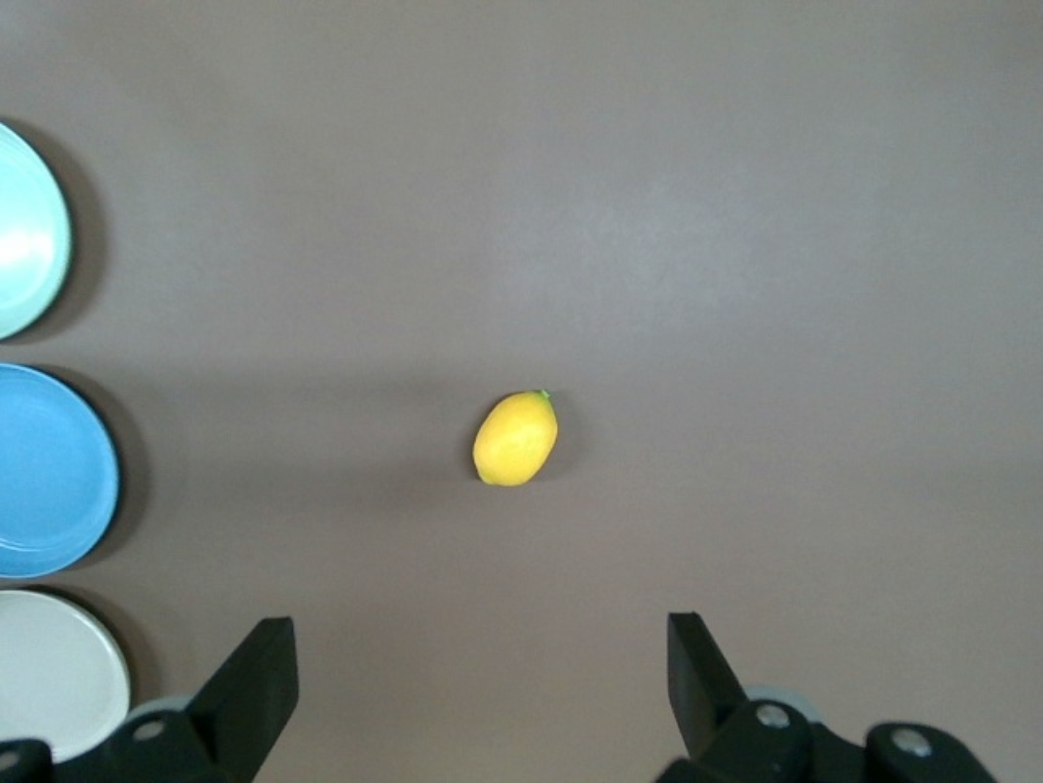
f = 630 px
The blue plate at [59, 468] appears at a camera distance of 57.5 centimetres.
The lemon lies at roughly 52.0 centimetres from the camera.
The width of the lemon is 6.6 centimetres.
